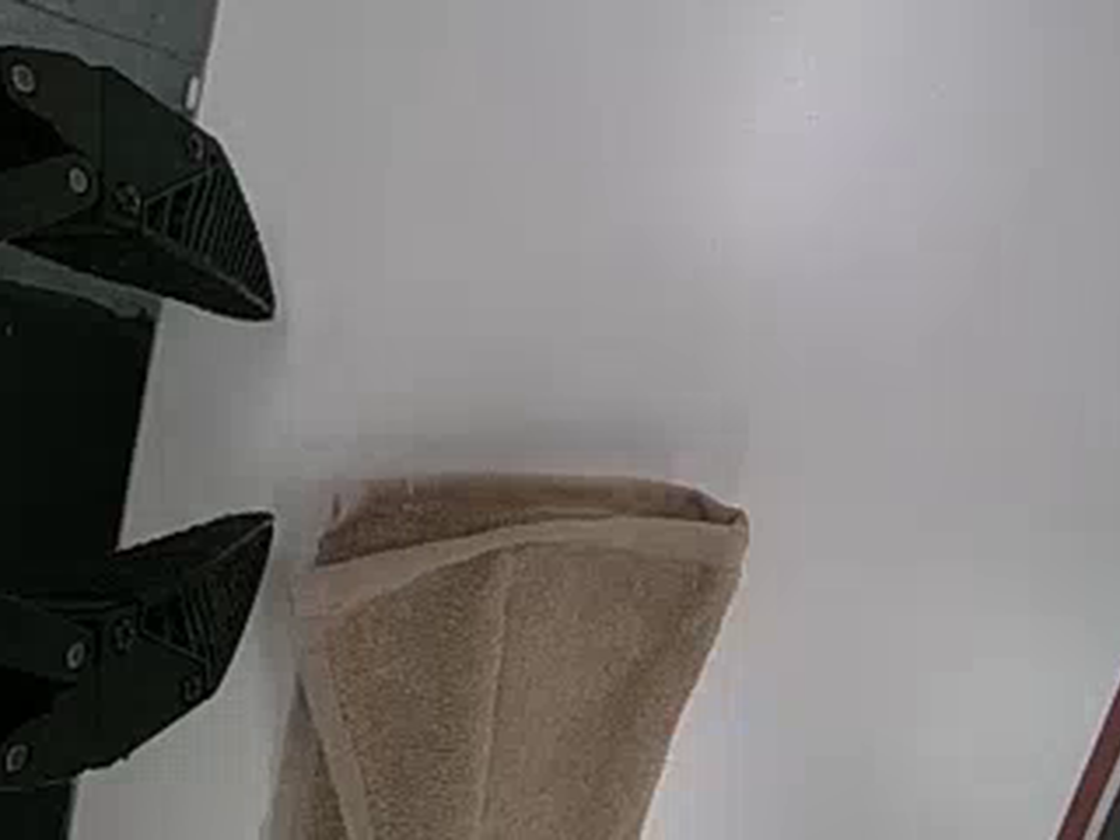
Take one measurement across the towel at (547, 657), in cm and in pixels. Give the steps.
True size ≈ 14.1 cm
Endpoints: (302, 657), (705, 657)
Apparent size = 705 - 302 = 403 px
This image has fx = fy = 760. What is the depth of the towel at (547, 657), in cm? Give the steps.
Distance from the camera = focal length × true size / apparent size = 760 × 14.1 / 403 = 26.6 cm
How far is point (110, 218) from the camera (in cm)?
13.2
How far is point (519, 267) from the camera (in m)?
0.238
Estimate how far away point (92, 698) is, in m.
0.124
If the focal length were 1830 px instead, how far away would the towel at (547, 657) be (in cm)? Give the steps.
Distance from the camera = focal length × true size / apparent size = 1830 × 14.1 / 403 = 64.0 cm
